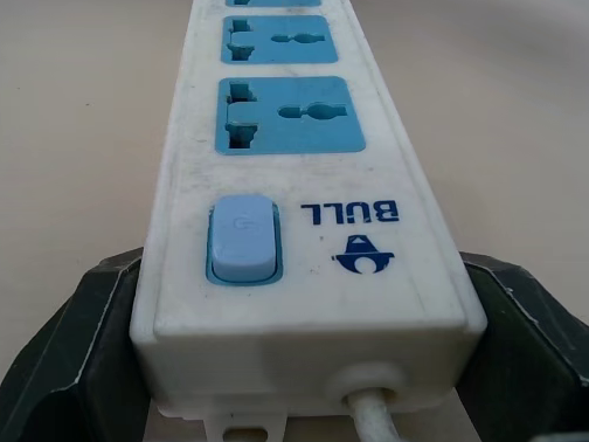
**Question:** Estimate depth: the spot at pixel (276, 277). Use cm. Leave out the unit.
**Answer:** 7.3

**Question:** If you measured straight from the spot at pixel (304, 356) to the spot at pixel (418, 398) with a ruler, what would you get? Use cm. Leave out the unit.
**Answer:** 2.4

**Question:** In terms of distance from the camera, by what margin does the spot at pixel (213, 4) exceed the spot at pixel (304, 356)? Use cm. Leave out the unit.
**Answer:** 7.8

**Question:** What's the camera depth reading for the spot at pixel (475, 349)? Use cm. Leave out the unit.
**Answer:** 7.3

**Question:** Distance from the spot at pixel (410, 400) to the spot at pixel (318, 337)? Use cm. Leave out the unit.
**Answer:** 2.4

